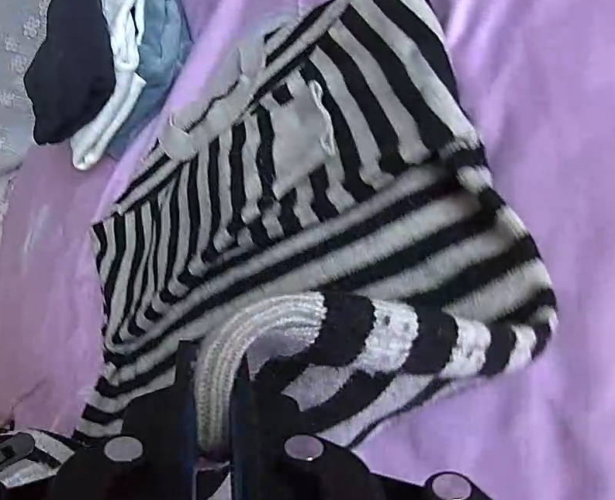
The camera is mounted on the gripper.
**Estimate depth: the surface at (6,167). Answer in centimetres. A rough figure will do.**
104cm or so.

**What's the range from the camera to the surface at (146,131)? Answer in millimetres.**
524mm or so.

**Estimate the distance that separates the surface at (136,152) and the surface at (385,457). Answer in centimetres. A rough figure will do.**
Just about 45cm.

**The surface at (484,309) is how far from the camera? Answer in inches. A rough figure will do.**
Roughly 8in.

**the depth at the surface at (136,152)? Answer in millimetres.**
Roughly 526mm from the viewpoint.

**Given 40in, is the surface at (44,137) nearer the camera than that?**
Yep.

